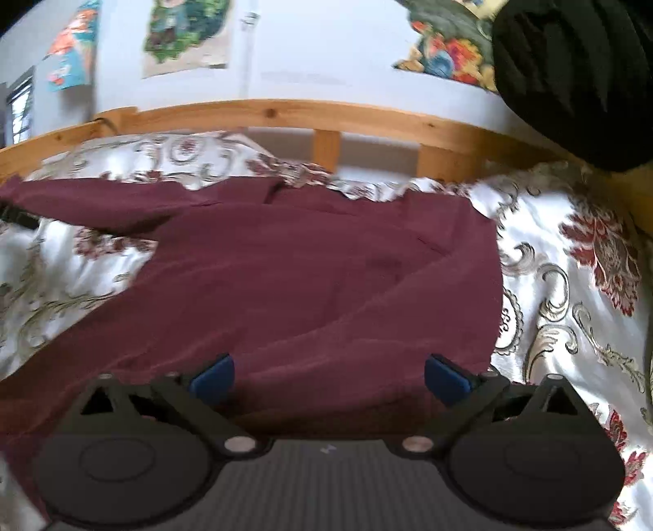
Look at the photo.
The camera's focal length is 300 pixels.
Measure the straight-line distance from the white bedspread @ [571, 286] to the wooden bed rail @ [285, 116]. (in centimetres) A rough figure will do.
53 centimeters

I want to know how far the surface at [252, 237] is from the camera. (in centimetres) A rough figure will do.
36 centimeters

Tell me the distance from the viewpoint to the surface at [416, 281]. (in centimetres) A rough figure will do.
28 centimeters

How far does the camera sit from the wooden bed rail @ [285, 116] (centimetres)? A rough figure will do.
50 centimeters

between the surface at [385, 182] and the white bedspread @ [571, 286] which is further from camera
the surface at [385, 182]

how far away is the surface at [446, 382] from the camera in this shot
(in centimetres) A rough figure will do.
11 centimeters

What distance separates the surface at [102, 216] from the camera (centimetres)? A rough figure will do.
34 centimeters

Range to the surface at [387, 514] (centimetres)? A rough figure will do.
4 centimeters

